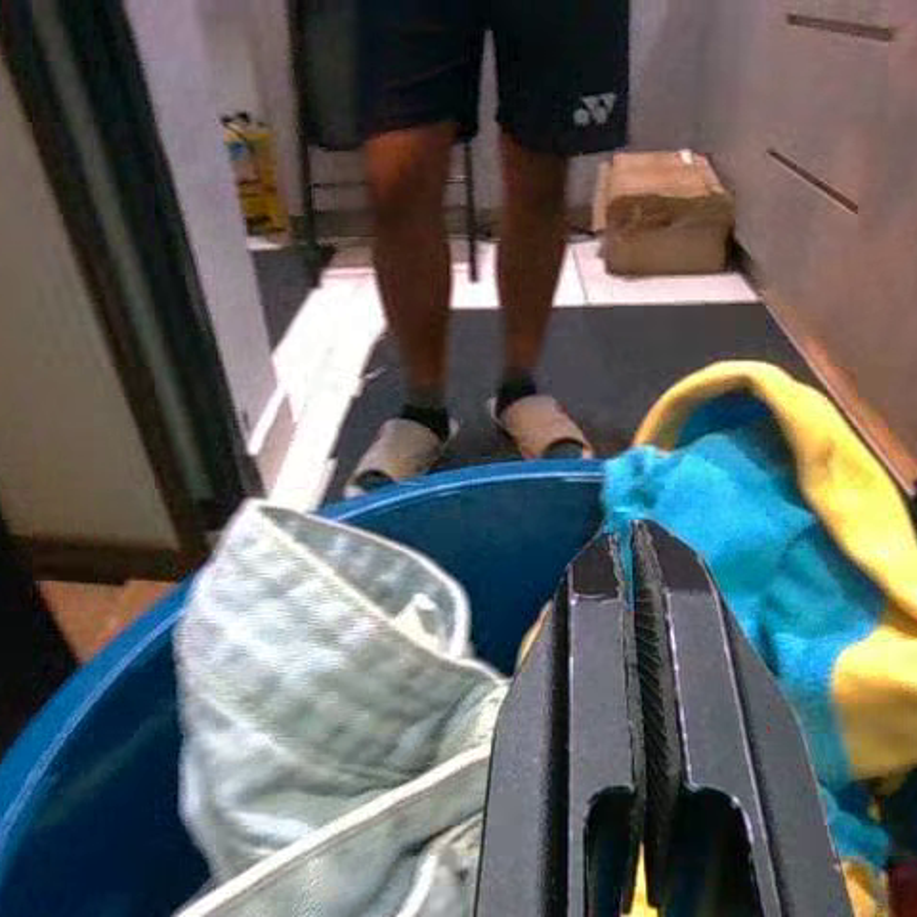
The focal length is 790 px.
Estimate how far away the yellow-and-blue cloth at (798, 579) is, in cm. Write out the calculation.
Actual size ≈ 15.1 cm
Edge pixels: (674, 386), (916, 763)
Size in pixels = sqrt((916 - 674)^2 + (763 - 386)^2) = 448 px
Depth = focal length * actual size / size in pixels = 790 * 15.1 / 448 = 26.6 cm
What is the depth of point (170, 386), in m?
1.031
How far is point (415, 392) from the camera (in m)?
1.242
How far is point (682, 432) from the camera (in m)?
0.310
